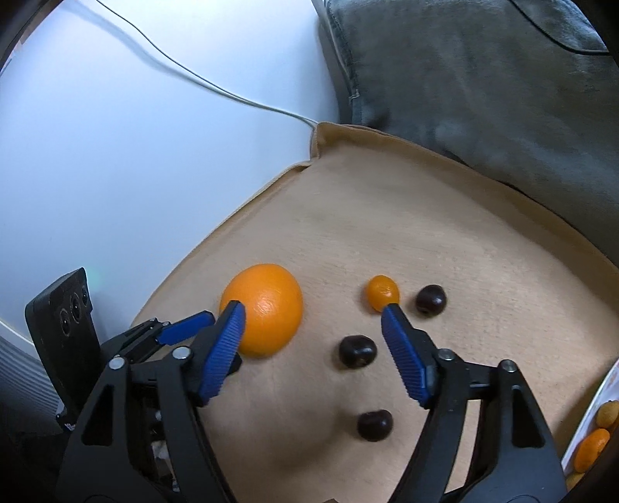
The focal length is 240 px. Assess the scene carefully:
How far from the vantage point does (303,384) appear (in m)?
0.160

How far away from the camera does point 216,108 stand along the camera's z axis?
206 mm

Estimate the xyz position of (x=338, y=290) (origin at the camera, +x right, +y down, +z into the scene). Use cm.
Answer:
(2.3, 3.8, 19.4)

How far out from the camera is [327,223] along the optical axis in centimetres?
23.8

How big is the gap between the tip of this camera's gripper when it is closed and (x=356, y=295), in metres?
0.068

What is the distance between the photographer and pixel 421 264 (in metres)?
0.178

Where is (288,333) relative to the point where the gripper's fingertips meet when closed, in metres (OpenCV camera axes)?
(-0.018, 0.029, 0.037)

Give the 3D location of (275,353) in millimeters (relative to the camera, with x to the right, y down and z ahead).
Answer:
(-30, 91, 182)

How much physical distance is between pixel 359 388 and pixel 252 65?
0.314 m

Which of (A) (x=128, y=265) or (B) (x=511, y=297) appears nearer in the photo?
(B) (x=511, y=297)

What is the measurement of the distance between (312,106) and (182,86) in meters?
0.163

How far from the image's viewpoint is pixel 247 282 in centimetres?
16.5

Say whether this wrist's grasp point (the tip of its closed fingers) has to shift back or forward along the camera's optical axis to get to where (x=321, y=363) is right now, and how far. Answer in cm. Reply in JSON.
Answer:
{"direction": "forward", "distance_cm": 3.6}

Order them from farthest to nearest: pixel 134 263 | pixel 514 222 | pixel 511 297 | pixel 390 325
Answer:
pixel 134 263 → pixel 514 222 → pixel 511 297 → pixel 390 325

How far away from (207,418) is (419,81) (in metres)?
0.378

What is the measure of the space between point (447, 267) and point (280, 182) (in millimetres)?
220

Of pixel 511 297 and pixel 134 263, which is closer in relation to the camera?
pixel 511 297

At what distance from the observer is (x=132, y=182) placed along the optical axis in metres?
0.191

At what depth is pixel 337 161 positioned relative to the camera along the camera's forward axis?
284 millimetres

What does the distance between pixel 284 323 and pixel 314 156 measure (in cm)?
22.9

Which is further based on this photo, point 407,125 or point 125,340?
point 407,125

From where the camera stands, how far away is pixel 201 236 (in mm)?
277

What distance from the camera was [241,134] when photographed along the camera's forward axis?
0.787 feet

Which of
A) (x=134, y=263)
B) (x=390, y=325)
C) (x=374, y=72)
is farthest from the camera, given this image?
(x=134, y=263)

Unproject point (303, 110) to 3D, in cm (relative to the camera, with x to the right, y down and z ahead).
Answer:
(-0.9, -16.6, 26.4)

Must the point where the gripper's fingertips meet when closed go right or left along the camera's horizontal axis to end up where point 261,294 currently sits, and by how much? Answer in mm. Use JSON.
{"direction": "left", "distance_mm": 35}

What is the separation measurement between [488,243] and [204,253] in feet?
1.005
